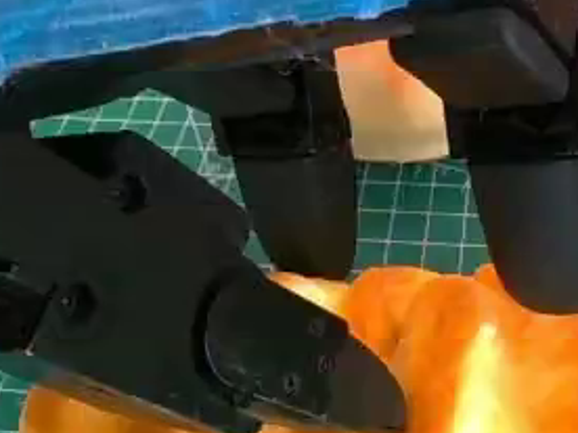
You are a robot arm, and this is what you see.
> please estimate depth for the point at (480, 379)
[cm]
14.0
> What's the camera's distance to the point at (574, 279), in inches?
5.5
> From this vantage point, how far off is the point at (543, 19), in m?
0.105
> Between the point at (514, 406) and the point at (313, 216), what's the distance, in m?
0.049
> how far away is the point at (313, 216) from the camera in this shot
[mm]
149
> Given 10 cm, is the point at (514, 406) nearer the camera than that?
No
